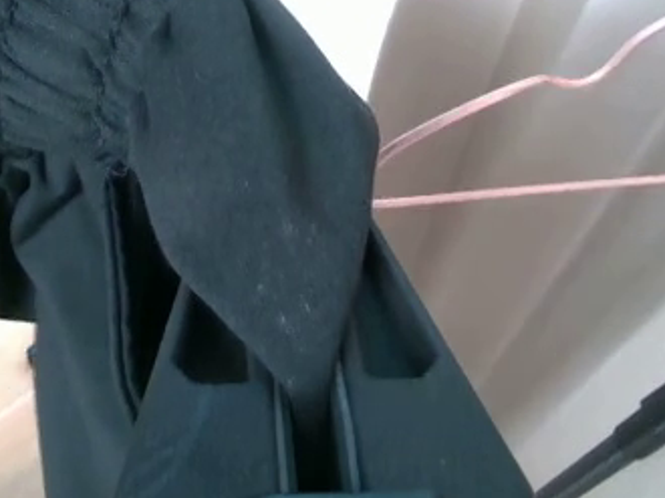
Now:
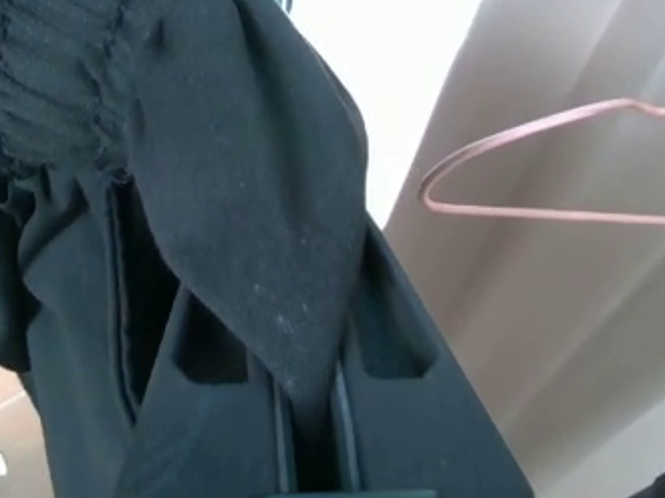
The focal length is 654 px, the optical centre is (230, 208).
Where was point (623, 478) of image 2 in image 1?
[589, 429]
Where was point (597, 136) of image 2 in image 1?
[528, 103]
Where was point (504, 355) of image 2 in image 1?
[466, 324]
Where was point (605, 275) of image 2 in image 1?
[551, 236]
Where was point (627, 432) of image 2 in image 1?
[587, 385]
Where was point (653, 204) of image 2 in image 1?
[588, 164]
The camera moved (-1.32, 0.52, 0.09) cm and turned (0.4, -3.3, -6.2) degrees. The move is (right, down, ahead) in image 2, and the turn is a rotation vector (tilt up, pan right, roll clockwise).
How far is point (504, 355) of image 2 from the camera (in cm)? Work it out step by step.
Same point in image 1: (466, 324)
Lens distortion: small
Without the rotation = (466, 324) rotated by (-0.4, 3.3, 6.2) degrees = (495, 359)
Parallax in x = 495 − 504 = -9 px, too small to triangulate
Estimated depth ≈ 92.1 cm
